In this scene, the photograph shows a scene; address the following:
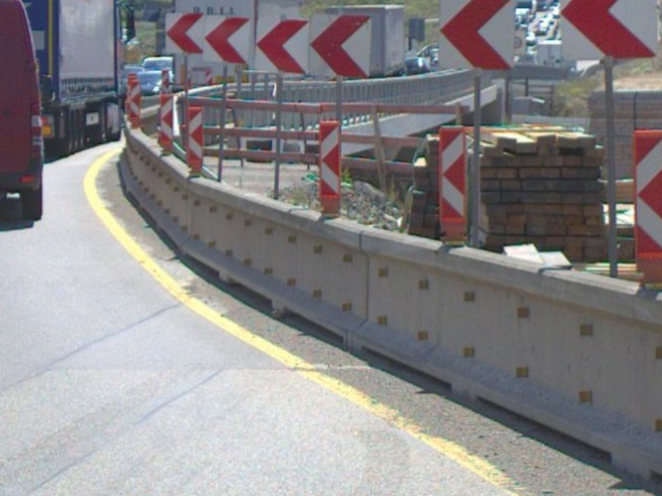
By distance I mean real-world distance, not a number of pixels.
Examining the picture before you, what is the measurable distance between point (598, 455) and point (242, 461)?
1.64 meters

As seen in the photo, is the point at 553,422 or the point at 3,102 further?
the point at 3,102

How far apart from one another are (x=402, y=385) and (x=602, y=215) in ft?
48.7

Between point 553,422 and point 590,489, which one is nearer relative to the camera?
point 590,489

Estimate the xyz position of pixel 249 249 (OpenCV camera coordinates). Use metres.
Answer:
(-0.76, 0.01, 32.04)

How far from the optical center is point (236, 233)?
33753 millimetres

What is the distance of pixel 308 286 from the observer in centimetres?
2705

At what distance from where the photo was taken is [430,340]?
21.4 meters

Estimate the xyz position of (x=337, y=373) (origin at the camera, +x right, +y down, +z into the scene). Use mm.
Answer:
(36, 757, 20875)

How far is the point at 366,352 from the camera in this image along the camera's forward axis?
22.3 meters

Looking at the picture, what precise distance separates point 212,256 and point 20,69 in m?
5.79

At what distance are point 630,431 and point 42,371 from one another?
6.21 meters

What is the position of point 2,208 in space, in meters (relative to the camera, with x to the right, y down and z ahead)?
(-3.95, -0.47, 41.23)

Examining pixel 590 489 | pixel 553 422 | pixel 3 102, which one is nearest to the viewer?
pixel 590 489

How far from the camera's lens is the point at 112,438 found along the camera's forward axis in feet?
55.0

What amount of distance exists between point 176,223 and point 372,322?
50.0 ft

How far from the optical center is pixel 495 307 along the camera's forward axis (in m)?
19.5

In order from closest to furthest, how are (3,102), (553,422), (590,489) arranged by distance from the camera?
(590,489)
(553,422)
(3,102)

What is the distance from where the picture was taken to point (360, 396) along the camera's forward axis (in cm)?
1899

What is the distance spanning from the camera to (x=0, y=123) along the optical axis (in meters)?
38.8

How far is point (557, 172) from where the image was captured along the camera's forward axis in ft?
113

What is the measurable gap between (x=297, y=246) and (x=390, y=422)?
11165 millimetres
